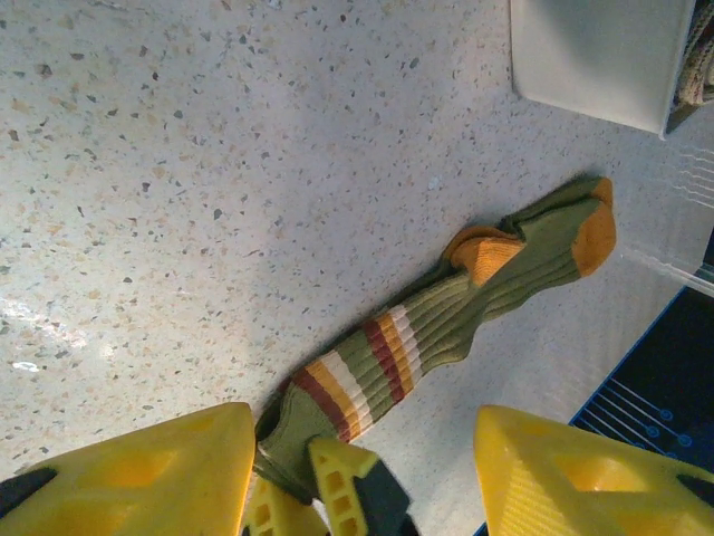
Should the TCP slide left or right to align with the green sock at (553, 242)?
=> It's right for the green sock at (553, 242).
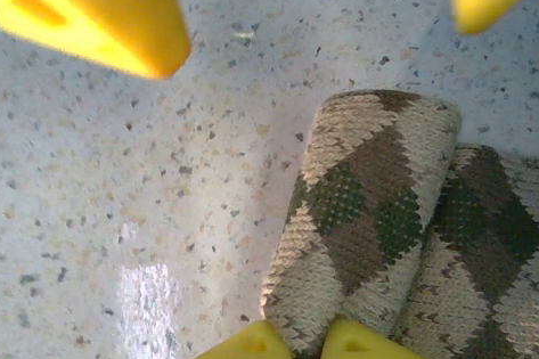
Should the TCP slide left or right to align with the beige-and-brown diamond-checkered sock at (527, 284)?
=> It's right for the beige-and-brown diamond-checkered sock at (527, 284).
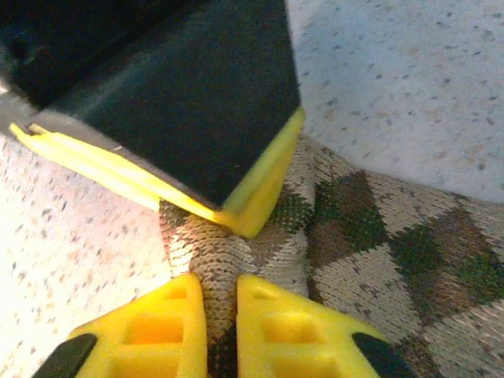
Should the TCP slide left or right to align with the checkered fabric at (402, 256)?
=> It's right for the checkered fabric at (402, 256).
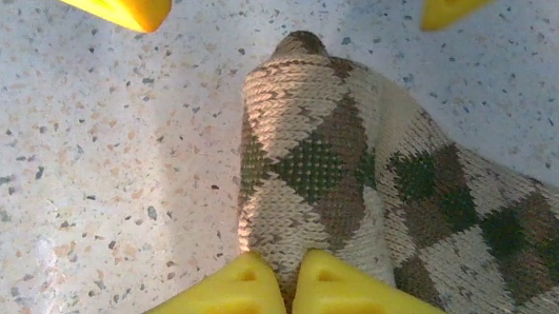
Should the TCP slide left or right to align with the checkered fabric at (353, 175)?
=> It's right for the checkered fabric at (353, 175).
